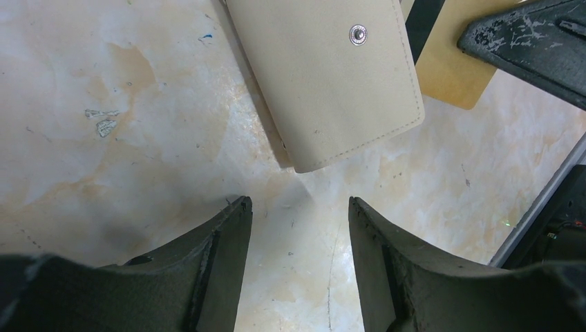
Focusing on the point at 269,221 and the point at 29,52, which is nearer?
the point at 29,52

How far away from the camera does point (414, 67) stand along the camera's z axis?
0.480ft

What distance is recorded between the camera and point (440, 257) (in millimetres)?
77

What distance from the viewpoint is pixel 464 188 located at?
234 millimetres

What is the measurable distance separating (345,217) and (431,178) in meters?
0.08

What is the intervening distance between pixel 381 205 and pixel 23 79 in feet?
0.61

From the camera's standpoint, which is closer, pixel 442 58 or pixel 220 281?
pixel 220 281

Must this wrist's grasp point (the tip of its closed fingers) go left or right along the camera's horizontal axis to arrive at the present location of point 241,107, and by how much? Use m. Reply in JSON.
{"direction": "left", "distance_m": 0.028}

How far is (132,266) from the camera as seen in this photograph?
0.07m

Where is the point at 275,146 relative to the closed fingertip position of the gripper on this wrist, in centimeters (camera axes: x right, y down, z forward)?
(-1.2, -2.9, 0.8)

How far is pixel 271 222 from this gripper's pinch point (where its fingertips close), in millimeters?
22

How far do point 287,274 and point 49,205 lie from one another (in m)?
0.12

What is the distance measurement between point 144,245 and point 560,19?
0.20 meters

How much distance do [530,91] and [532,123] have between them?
2.9 cm

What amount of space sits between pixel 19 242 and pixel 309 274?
0.14m

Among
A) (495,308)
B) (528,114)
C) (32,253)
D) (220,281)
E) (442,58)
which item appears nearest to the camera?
(495,308)

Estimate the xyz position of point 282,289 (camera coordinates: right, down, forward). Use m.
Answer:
(-0.009, 0.070, 0.170)

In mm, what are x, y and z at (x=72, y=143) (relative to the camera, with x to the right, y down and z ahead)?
(-90, -9, 117)

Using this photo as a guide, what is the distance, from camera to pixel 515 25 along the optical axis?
12.5cm

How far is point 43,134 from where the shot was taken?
113mm

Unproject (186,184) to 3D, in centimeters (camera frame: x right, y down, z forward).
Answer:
(-5.2, 0.9, 13.9)

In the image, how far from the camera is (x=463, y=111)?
0.22 metres

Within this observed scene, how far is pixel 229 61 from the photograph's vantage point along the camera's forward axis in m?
0.14

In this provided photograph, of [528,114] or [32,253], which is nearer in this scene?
[32,253]

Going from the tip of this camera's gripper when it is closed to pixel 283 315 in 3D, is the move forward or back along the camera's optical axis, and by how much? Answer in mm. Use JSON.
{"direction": "forward", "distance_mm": 23}

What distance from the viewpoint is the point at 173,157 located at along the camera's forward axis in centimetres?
13.5

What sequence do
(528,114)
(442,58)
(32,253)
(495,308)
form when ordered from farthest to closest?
(528,114) > (442,58) > (32,253) > (495,308)
